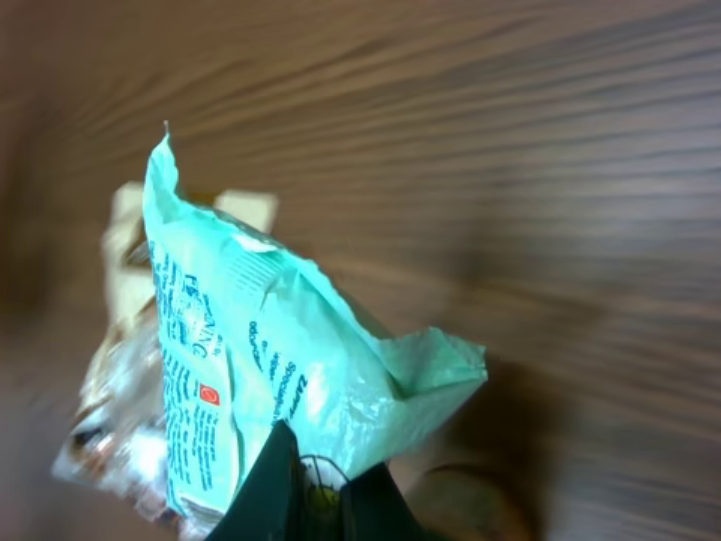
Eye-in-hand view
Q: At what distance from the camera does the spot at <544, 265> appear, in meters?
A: 0.225 meters
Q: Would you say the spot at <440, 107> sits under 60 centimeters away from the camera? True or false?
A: true
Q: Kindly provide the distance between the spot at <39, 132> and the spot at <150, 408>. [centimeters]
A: 30.5 centimeters
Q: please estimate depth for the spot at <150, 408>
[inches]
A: 12.4 inches
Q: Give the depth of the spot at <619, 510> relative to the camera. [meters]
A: 0.211 meters
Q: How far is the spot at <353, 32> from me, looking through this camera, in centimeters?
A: 27.2 centimeters
